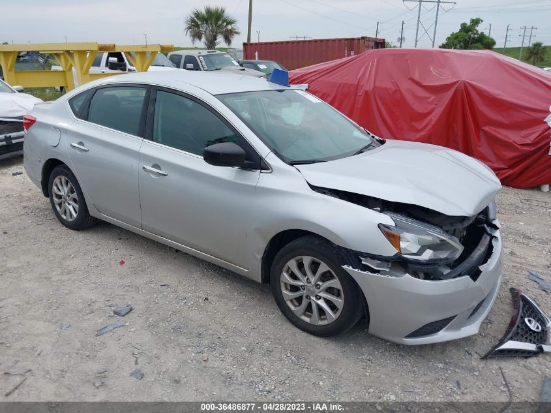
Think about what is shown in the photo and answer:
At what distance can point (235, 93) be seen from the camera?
3.74 m

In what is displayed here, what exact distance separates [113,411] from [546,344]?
2734mm

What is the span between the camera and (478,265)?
2.99 meters

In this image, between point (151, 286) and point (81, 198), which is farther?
point (81, 198)

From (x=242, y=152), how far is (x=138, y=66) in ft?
24.3

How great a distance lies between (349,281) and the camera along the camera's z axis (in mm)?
2877

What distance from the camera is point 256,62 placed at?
711 inches

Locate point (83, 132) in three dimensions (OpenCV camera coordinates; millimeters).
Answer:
(-1771, -681, 4359)

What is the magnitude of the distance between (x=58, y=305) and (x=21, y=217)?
87.1 inches

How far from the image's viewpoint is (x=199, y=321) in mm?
3375

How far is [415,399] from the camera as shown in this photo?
2684 millimetres

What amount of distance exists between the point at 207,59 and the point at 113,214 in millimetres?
12807

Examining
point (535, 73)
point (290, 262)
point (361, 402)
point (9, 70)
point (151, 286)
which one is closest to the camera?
point (361, 402)

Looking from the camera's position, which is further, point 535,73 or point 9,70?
point 9,70

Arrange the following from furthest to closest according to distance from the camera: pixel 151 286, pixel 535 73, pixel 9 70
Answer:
1. pixel 9 70
2. pixel 535 73
3. pixel 151 286

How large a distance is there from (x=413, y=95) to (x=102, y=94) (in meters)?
5.00

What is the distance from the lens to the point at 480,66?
7.32 meters

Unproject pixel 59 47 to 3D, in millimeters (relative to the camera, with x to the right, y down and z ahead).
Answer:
(-3800, -2781, 8281)

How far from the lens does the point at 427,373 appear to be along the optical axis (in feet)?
9.51

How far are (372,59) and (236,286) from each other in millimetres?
5626

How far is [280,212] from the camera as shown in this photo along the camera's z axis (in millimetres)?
3104

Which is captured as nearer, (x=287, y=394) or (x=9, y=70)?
(x=287, y=394)

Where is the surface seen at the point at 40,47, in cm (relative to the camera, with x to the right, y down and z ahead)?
(-418, -282, 841)
